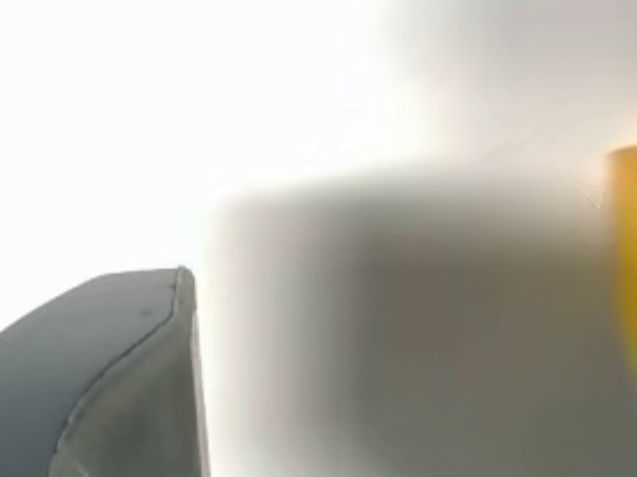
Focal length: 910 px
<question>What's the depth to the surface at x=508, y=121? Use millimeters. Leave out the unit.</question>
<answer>200</answer>
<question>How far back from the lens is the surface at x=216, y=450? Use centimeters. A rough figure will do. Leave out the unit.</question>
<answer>24</answer>
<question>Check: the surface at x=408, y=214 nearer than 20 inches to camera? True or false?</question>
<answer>True</answer>
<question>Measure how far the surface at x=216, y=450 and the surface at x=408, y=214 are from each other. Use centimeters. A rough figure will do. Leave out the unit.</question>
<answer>8</answer>
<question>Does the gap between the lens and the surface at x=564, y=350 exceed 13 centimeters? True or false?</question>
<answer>True</answer>
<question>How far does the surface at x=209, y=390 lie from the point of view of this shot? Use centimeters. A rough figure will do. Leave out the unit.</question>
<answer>23</answer>
